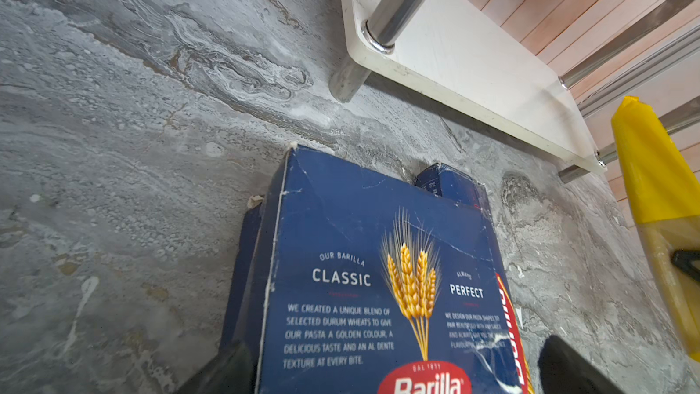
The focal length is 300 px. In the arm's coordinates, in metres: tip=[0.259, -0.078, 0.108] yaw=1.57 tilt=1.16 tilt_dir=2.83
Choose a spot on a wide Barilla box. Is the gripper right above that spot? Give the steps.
Wide Barilla box: pixel (370, 302)
Going straight down, the gripper lands at: (352, 364)
Gap right in the image ≈ 0.008 m
Gap up in the image ≈ 0.022 m
Image right, in the arm's axes = (cos(yaw), sin(yaw)) = (cos(1.57), sin(1.57)) = (0.001, 1.000)
Image up, in the arm's axes = (-sin(yaw), cos(yaw)) = (-1.000, 0.001)
Move = gap right * image right + gap up * image up = 0.008 * (0.001, 1.000) + 0.022 * (-1.000, 0.001) = (-0.022, 0.008) m
New position = tip + move = (0.259, -0.078) + (-0.022, 0.008) = (0.237, -0.070) m
Distance to move = sqrt((-0.022)^2 + 0.008^2) = 0.023 m
Lined up (within 0.02 m)? 0.023 >= 0.02, so no
